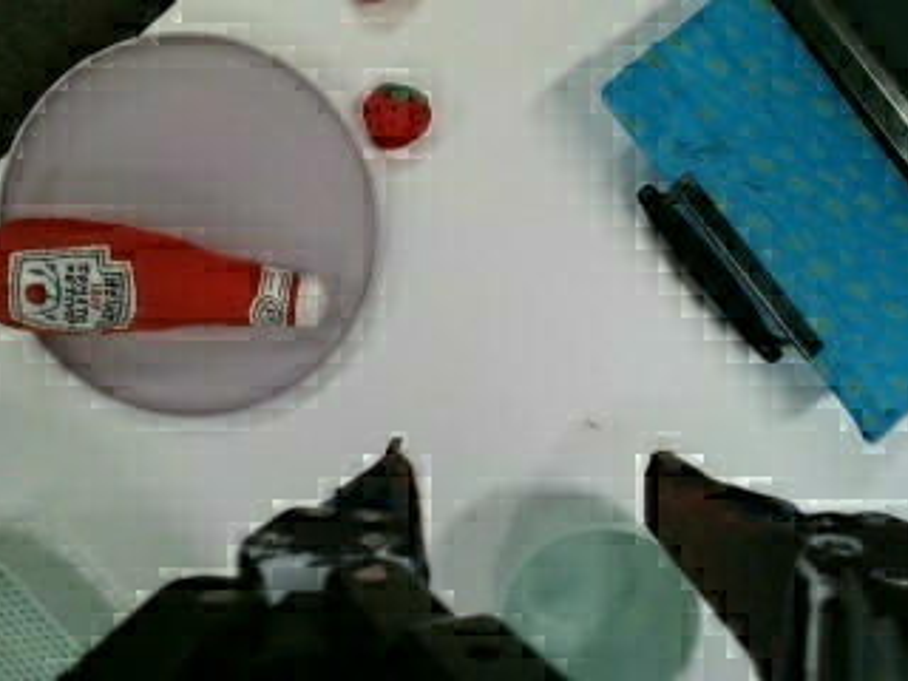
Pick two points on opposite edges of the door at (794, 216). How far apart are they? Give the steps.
True size ~ 13.9 cm
Opposite edges: (706, 290), (881, 146)
Apparent size = sqrt((881 - 706)**2 + (290 - 146)**2) = 227 px
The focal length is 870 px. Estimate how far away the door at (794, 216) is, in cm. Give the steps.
Depth = focal length * true size / apparent size = 870 * 13.9 / 227 = 53.3 cm
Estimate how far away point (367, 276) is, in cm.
57.4
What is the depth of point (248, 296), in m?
0.543
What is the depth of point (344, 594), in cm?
10.6
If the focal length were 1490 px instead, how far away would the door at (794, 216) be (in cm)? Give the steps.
Depth = focal length * true size / apparent size = 1490 * 13.9 / 227 = 91.2 cm
